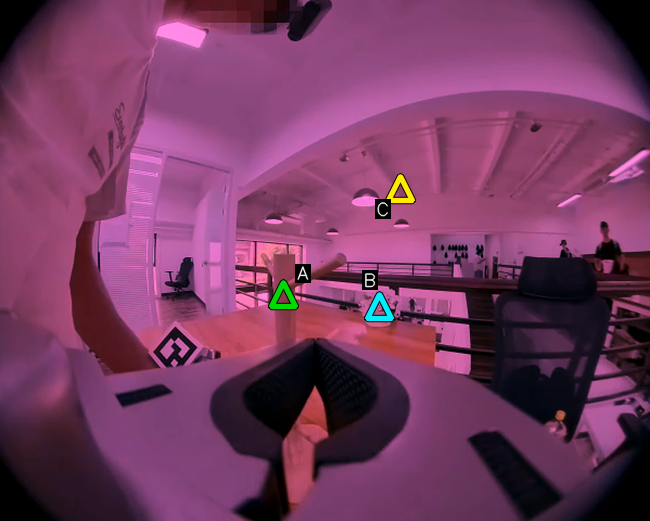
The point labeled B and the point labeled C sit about 6.39 m from each other.
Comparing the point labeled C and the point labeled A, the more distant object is the point labeled C.
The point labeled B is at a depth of 0.72 m.
